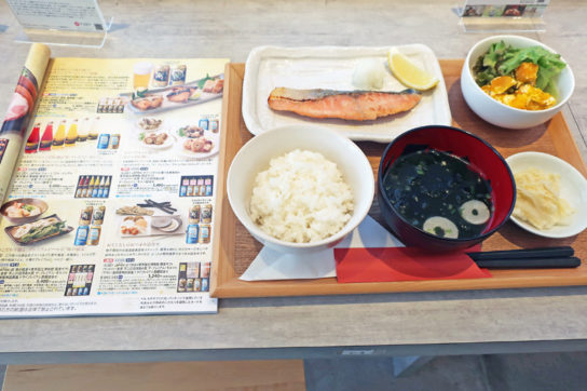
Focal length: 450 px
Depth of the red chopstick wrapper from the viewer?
I'd estimate 376 millimeters.
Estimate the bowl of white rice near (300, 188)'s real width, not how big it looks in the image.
Approximately 122 millimeters.
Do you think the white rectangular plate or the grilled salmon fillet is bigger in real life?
The white rectangular plate.
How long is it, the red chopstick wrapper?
around 129 millimeters
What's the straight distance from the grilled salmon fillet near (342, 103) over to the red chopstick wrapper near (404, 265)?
approx 173 millimeters
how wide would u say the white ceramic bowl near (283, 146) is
125 millimeters or so.
